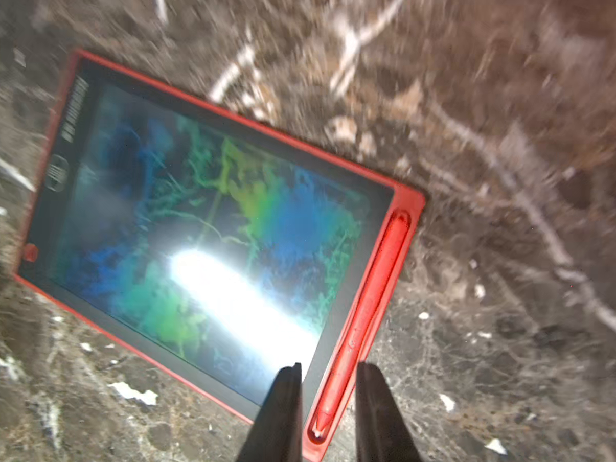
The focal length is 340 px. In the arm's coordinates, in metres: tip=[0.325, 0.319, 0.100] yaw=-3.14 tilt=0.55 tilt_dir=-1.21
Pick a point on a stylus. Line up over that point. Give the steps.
Stylus: pixel (368, 304)
Where the gripper would land: (358, 305)
Gap right in the image ≈ 0.005 m
Gap up in the image ≈ 0.001 m
Image right, in the arm's axes = (cos(yaw), sin(yaw)) = (cos(-3.14), sin(-3.14)) = (-1.000, -0.002)
Image up, in the arm's axes = (-sin(yaw), cos(yaw)) = (0.002, -1.000)
Move = gap right × image right + gap up × image up = 0.005 × (-1.000, -0.002) + 0.001 × (0.002, -1.000) = (-0.005, -0.001) m
Goal = tip + move = (0.325, 0.319) + (-0.005, -0.001) = (0.320, 0.318) m
Length of the move = √((-0.005)² + (-0.001)²) = 0.005 m
Lined up already (within 0.02 m)? 0.005 < 0.02, so yes
